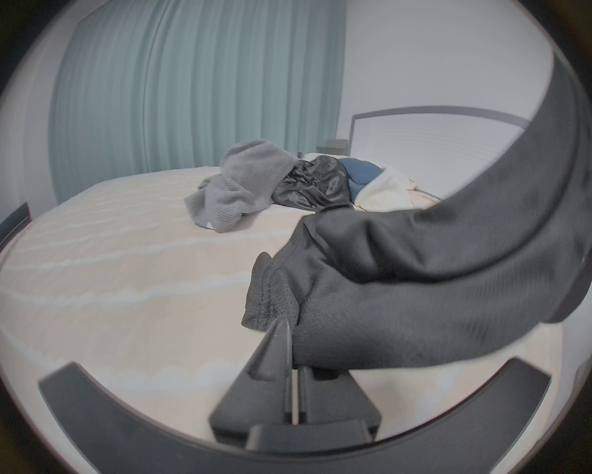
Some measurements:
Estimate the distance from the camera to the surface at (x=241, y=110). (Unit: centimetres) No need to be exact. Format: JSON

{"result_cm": 103}

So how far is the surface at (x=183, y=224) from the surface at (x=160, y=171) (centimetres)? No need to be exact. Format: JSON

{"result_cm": 139}

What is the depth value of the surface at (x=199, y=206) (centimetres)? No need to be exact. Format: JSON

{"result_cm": 23}

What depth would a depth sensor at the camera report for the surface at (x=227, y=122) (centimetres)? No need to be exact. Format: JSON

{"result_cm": 104}

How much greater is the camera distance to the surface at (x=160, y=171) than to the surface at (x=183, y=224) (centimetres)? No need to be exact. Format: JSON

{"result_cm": 83}

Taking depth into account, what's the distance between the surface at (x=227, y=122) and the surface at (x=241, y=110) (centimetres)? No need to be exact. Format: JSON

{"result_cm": 14}

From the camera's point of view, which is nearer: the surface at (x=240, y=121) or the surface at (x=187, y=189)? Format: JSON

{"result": "surface at (x=187, y=189)"}

